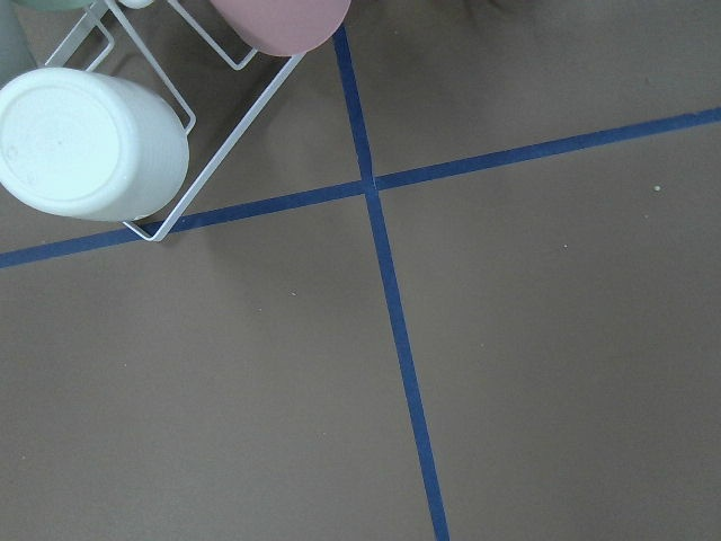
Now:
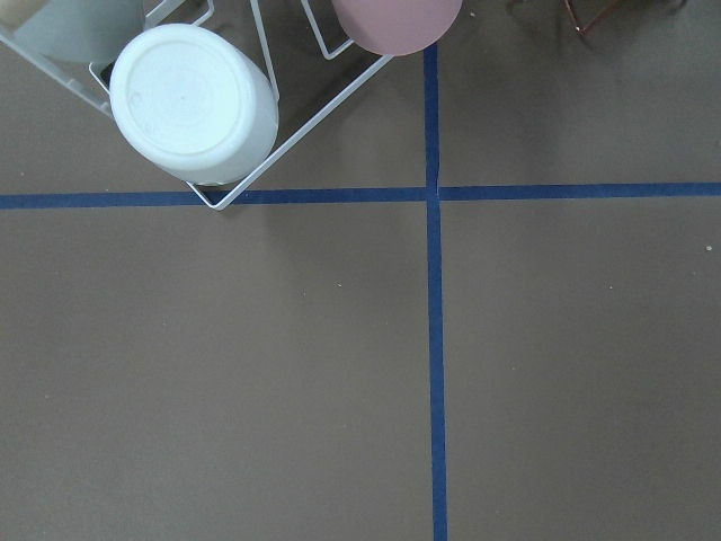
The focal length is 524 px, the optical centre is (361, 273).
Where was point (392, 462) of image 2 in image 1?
[378, 460]
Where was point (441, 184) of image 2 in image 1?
[376, 174]
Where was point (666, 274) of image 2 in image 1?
[618, 222]
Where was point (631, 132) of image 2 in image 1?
[557, 86]
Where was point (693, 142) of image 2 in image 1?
[622, 84]
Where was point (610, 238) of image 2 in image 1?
[555, 196]
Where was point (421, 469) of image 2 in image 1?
[409, 461]
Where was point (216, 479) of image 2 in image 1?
[207, 508]
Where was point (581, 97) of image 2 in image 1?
[501, 60]
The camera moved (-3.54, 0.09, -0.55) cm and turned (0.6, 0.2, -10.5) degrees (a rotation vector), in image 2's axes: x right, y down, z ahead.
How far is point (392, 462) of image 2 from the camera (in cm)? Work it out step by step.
Same point in image 1: (378, 460)
Lens distortion: small
With the camera's turn undone = (378, 460) rotated by (-0.6, -0.2, 10.5) degrees = (341, 466)
Disparity in x = 341 - 392 = -51 px
Pixels from centre = 341 - 361 = -20 px
Depth = (focal length × move right - pixels from centre × move ahead) / disparity = (524 × (-3.54) - (-20) × (-0.55)) / (-51) = (-1854.96 - 11) / (-51) = -1865.96 / (-51) = 36.6 cm
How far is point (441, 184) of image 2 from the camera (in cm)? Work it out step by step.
Same point in image 1: (376, 174)
Lens distortion: small
With the camera's turn undone = (376, 174) rotated by (-0.6, -0.2, 10.5) degrees = (391, 184)
Disparity in x = 391 - 441 = -50 px
Pixels from centre = 391 - 361 = 30 px
Depth = (focal length × move right - pixels from centre × move ahead) / disparity = (524 × (-3.54) - 30 × (-0.55)) / (-50) = (-1854.96 - (-16.5)) / (-50) = -1838.46 / (-50) = 36.8 cm
